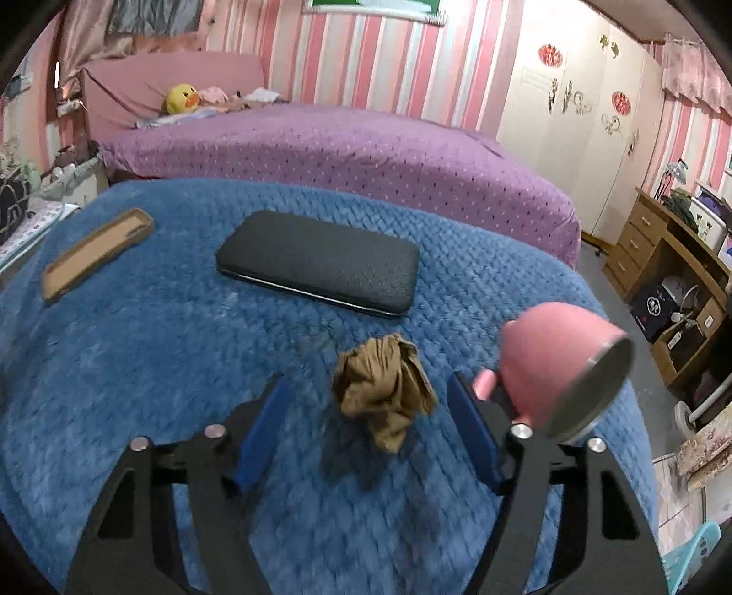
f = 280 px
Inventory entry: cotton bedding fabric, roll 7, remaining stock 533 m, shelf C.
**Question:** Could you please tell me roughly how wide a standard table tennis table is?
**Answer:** A standard table tennis table is about 1.5 metres wide.

**Question:** What's the grasp width for the crumpled brown wrapper @ (x=382, y=389)? Roughly is fine. Don't use digits.
**Answer:** Four centimetres.

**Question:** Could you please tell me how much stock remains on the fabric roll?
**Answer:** 533 m

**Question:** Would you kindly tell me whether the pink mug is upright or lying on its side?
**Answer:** The pink mug is lying on its side.

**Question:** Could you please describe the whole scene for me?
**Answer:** This is a bedroom with striped wallpaper, a bed with a purple spotted cover, a pale wardrobe and a wooden desk. In the foreground, a few objects rest on a textured blue cloth, including a crumpled brown item, a flat black object and a pink mug. The dark fingers of a gripper reach in from the bottom edge.

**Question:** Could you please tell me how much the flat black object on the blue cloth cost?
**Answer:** I'm sorry, but I can't tell its price from a photo.

